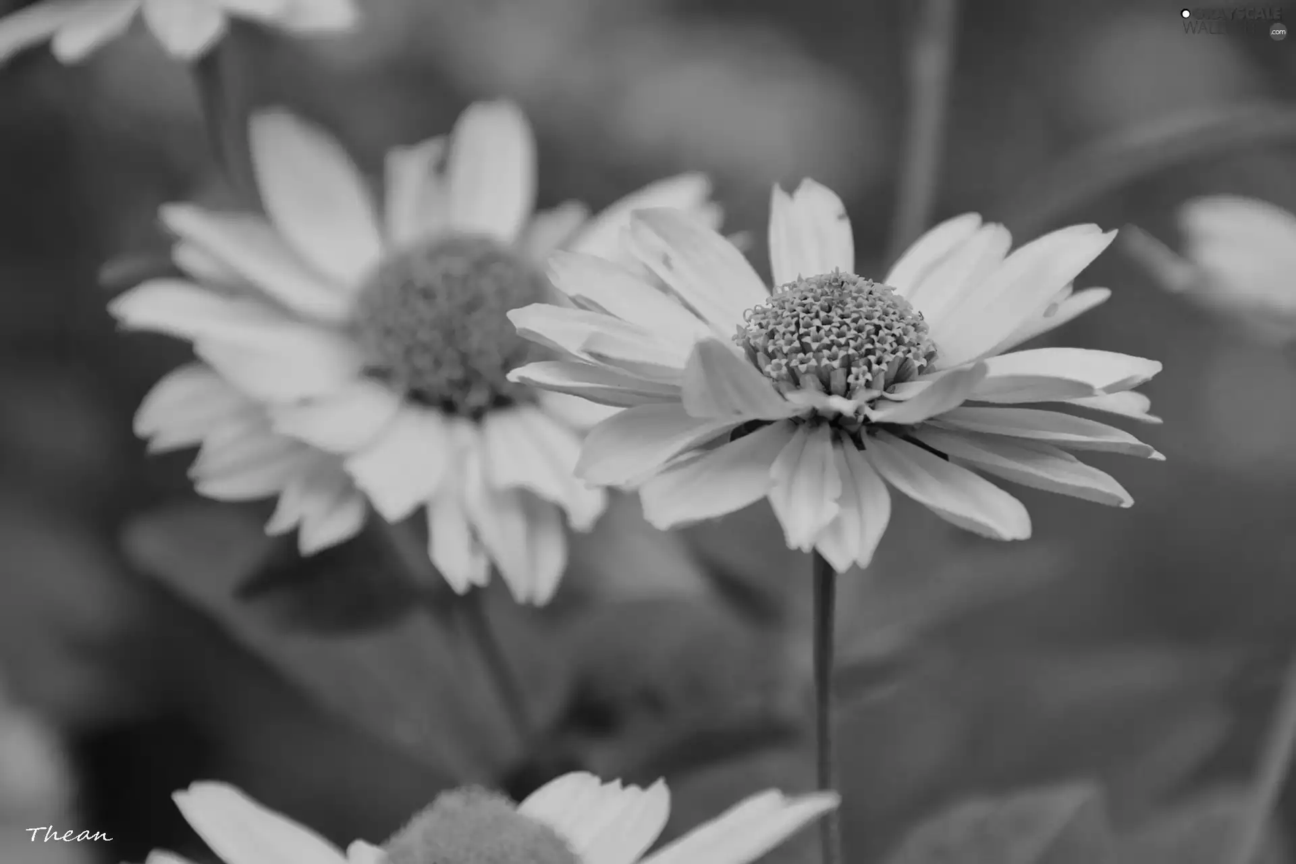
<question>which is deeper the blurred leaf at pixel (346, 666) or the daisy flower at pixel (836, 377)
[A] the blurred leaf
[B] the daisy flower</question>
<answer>A</answer>
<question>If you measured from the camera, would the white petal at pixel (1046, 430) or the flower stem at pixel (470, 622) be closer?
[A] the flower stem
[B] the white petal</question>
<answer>B</answer>
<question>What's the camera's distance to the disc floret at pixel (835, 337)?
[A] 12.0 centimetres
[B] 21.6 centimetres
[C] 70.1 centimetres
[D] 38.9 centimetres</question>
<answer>B</answer>
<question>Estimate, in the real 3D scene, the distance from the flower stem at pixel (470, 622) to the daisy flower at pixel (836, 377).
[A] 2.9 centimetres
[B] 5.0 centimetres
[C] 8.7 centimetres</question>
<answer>C</answer>
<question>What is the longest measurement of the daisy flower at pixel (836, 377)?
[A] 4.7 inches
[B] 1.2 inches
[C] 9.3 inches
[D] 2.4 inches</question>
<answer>D</answer>
